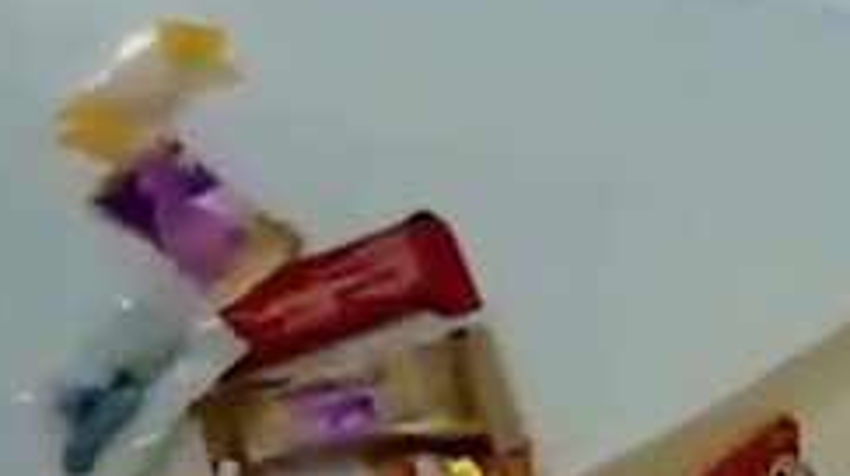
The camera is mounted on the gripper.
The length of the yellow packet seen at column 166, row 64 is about 80mm.
